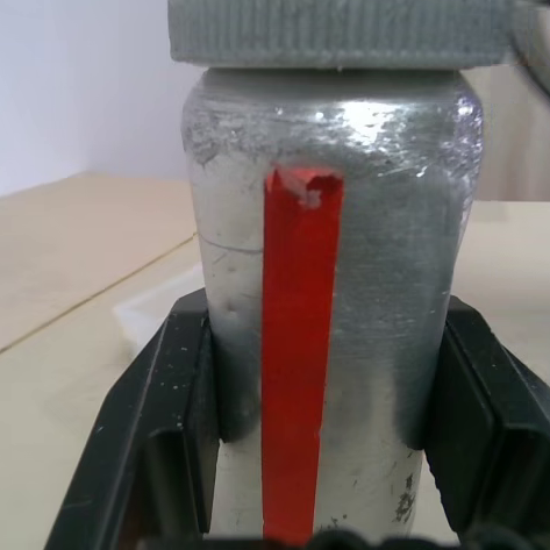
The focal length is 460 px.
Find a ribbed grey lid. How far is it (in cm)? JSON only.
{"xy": [219, 29], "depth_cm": 5.8}
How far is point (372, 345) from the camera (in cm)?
6.6
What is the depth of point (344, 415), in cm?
7.2
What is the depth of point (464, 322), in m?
0.077
